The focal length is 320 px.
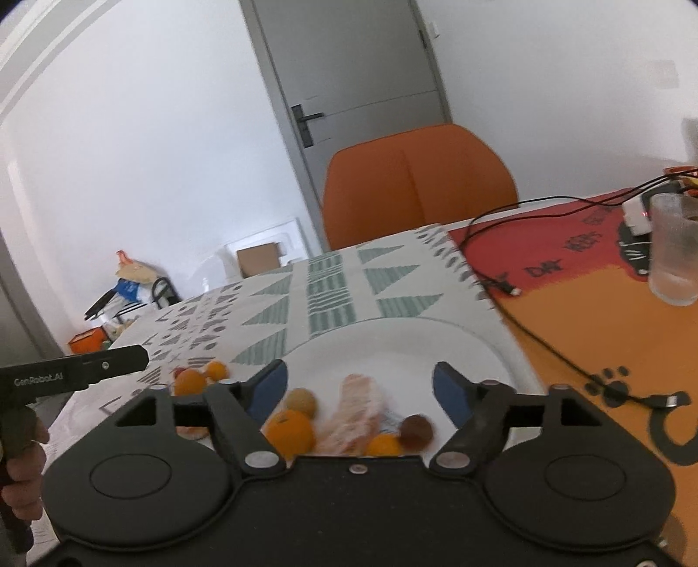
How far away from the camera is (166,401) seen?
7.3 centimetres

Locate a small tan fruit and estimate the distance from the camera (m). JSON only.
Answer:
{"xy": [301, 401], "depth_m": 0.246}

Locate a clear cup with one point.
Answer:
(673, 248)

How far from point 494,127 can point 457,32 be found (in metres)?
0.465

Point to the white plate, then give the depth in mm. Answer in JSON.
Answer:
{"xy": [392, 344], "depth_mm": 280}

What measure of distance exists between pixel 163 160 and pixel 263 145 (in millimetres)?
612

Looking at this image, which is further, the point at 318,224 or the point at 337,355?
the point at 318,224

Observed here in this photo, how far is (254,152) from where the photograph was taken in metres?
1.567

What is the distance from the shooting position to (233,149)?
1.549 metres

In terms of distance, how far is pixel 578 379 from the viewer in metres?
0.212

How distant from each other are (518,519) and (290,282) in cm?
49.2

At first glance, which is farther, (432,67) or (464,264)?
(432,67)

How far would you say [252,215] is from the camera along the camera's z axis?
1.723m

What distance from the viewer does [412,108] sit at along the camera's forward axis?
4.978ft

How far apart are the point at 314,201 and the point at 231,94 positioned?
2.513 feet

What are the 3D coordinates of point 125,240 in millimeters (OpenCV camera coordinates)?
(-1505, -308, 1696)

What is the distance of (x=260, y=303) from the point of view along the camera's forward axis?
0.478 meters

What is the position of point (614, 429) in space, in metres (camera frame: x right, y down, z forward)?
(0.061, 0.034, 0.054)

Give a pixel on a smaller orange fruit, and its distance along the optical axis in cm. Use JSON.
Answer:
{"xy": [384, 444], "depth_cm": 19.7}

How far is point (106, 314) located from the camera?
169.0cm

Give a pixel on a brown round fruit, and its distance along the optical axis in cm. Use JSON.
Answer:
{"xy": [416, 431], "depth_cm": 19.8}

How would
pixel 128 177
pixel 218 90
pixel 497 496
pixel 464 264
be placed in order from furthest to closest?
pixel 128 177 → pixel 218 90 → pixel 464 264 → pixel 497 496
